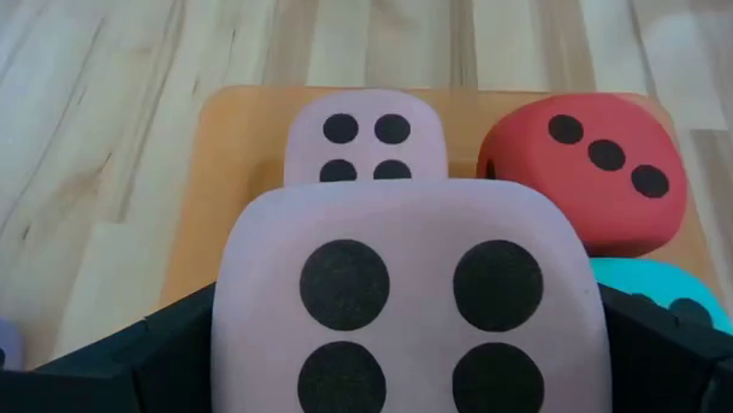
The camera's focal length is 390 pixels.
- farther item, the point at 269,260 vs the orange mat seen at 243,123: The orange mat seen at 243,123.
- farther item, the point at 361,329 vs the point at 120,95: The point at 120,95.
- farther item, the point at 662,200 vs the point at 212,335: The point at 662,200.
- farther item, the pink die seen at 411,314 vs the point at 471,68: The point at 471,68.
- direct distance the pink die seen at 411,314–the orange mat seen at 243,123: 19.7 centimetres.
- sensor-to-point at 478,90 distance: 29.7 centimetres.
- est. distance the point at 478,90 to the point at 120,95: 27.6 centimetres.
